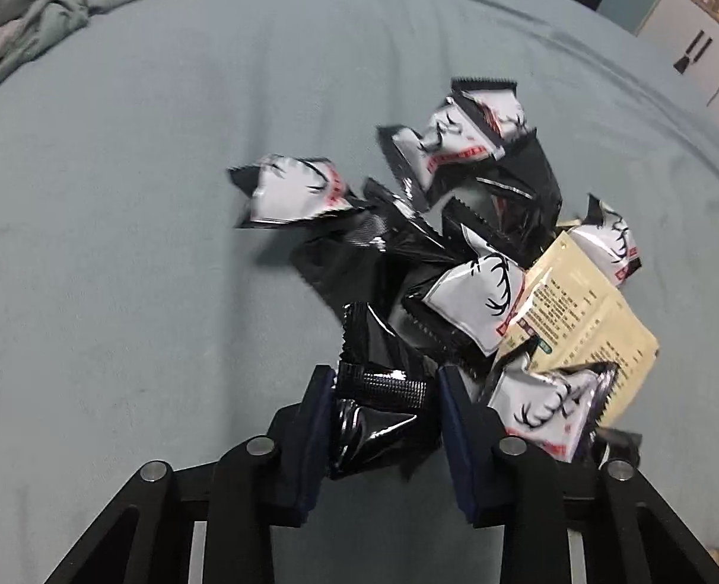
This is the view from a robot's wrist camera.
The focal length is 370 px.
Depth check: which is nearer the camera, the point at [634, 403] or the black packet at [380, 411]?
black packet at [380, 411]
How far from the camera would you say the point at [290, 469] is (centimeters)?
7.4
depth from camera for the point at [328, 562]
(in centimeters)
11.7
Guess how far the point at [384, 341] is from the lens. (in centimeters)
12.0
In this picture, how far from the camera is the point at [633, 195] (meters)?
0.230
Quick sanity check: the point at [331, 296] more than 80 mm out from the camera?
yes
